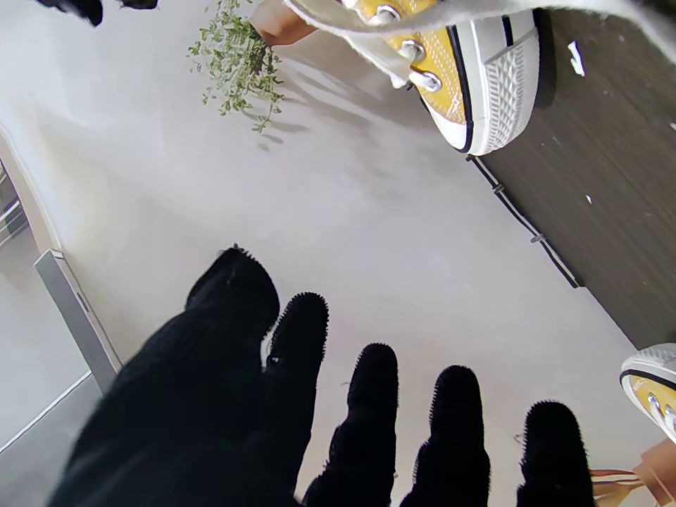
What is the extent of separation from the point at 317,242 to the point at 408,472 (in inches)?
12.05

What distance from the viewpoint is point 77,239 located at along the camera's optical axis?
54.8cm

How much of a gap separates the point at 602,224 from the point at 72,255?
0.626 metres

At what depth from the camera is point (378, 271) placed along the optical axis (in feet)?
1.569

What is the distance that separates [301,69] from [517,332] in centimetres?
42.0

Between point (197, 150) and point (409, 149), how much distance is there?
280 millimetres

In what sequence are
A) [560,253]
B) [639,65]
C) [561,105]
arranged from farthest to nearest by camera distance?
[560,253] > [561,105] > [639,65]

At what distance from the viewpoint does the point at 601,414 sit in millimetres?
416

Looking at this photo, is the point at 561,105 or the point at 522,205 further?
the point at 522,205

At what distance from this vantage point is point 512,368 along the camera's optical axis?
44.1 centimetres

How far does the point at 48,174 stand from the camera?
1.839 ft

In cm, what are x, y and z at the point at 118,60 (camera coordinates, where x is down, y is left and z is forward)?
(-26.9, 30.6, 55.1)

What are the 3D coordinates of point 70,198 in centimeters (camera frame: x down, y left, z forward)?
(-7.8, 38.1, 55.3)

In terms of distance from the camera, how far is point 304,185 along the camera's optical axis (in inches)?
19.65

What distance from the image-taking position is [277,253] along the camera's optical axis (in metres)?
0.501

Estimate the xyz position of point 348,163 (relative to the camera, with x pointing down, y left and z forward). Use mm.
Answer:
(-112, -13, 491)

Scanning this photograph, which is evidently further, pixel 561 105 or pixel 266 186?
pixel 266 186

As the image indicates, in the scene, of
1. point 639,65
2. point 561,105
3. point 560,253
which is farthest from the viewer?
point 560,253

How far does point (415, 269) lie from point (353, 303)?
89 millimetres

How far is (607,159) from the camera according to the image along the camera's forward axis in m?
0.180

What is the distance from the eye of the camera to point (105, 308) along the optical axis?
536mm

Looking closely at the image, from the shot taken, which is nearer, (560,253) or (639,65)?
(639,65)

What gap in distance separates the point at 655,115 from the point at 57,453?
0.732 meters
